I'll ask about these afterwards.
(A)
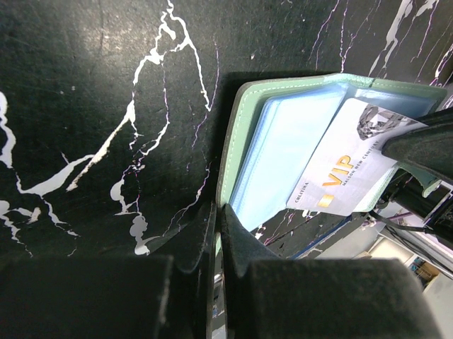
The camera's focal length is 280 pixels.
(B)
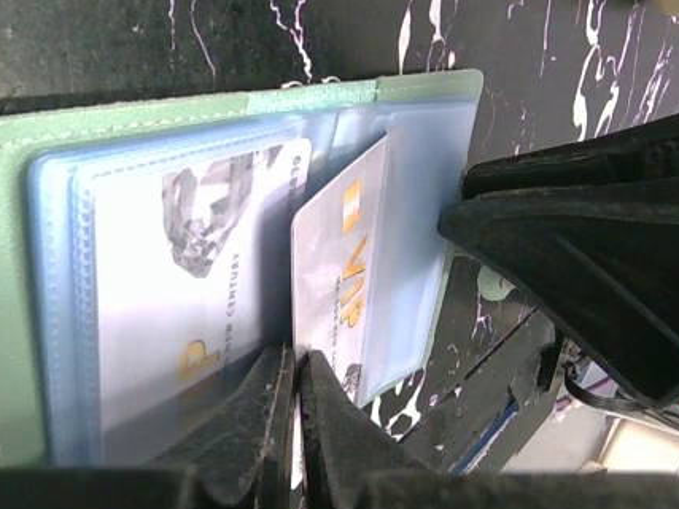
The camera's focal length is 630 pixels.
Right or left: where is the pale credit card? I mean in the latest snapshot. Left
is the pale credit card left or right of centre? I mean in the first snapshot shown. Right
